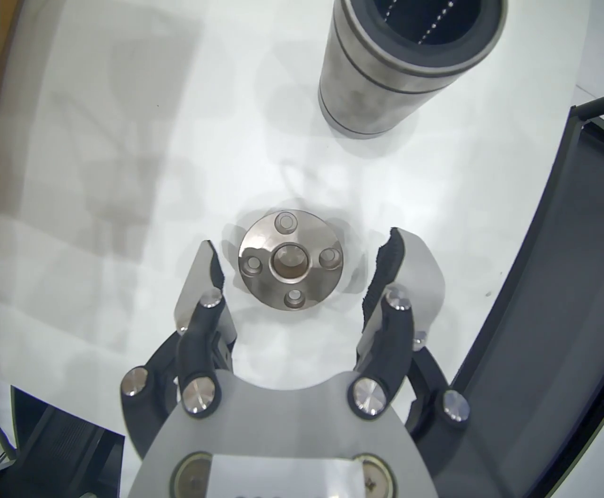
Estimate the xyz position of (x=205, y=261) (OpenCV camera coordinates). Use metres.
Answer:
(-0.040, 0.009, 0.100)

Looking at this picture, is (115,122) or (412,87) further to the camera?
(115,122)

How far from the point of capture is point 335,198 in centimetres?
13.4

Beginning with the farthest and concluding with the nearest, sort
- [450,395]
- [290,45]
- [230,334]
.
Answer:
[290,45] > [230,334] > [450,395]

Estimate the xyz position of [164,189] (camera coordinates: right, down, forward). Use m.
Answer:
(-0.080, -0.032, 0.136)

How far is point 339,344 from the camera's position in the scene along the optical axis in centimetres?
15.1

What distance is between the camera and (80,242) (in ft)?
0.472

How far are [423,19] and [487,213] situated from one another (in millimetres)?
114

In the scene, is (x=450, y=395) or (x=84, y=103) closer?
(x=450, y=395)

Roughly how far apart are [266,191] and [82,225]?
12.5cm

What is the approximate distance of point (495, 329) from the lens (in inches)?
14.14

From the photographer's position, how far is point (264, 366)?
15.6 centimetres

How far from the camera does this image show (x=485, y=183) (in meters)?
0.129

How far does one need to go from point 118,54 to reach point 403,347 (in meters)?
0.208

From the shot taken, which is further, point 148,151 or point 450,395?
point 148,151

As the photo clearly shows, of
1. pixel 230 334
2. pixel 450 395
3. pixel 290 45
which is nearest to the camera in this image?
pixel 450 395

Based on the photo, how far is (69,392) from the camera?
6.57 inches

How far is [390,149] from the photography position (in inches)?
5.02

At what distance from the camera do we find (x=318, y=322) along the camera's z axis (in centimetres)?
14.9

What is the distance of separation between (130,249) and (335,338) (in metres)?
0.148

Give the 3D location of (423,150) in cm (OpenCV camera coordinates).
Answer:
(7.5, -5.3, 12.7)

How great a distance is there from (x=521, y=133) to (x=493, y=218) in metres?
0.054

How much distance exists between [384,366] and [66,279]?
206 mm
